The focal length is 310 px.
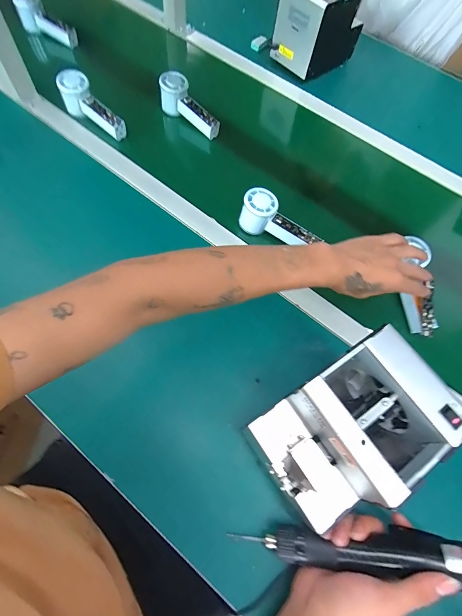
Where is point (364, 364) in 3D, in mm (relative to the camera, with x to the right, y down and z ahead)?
(147, 62, 339)

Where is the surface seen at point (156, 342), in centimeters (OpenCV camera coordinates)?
(-11.4, 5.2, 47.4)

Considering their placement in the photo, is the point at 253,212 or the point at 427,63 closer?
the point at 253,212

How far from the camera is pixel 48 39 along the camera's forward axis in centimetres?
70.0

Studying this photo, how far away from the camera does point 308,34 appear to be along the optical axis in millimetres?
655

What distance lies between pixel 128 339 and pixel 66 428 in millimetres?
145

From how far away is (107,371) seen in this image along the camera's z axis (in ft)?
1.444

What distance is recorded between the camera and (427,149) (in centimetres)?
69.1

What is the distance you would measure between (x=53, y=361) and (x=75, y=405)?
22.6 centimetres

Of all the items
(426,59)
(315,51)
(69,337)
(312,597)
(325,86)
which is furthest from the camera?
(426,59)

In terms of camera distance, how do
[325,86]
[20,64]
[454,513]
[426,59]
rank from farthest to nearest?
[426,59]
[325,86]
[20,64]
[454,513]

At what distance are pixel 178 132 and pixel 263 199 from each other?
0.348 metres

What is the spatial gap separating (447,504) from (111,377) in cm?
50.5

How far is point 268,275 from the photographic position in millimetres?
336

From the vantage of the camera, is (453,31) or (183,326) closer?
(183,326)

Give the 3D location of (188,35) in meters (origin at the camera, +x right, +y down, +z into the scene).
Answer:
(-0.108, -0.687, 0.780)

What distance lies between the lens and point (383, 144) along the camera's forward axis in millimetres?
716

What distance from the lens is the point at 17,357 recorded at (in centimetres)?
21.0

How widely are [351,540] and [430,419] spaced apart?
149mm

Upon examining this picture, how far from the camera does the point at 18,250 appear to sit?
3.711ft

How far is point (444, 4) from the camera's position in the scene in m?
0.755

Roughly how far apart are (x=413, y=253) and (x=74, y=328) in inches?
17.21

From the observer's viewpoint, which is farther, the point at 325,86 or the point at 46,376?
the point at 325,86
